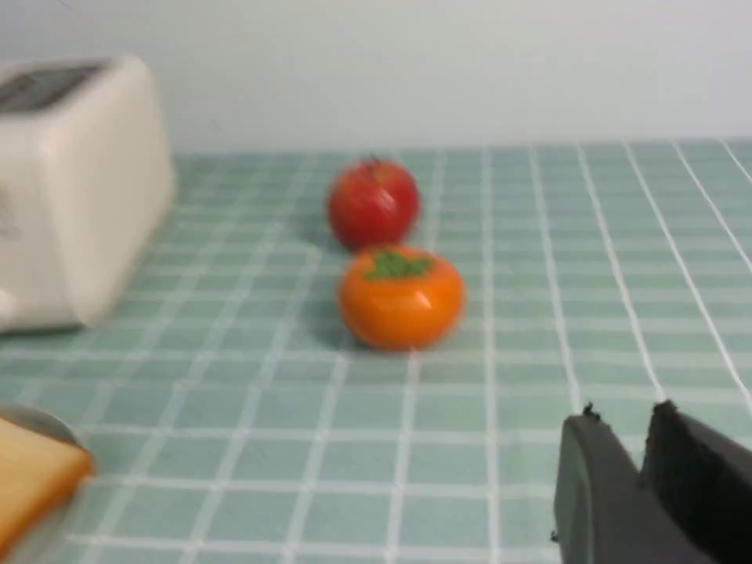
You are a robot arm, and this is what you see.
[request] I'm about to grab the persimmon @ (403,284). How wide is it? Answer in cm. Number only.
[reply] 8.1
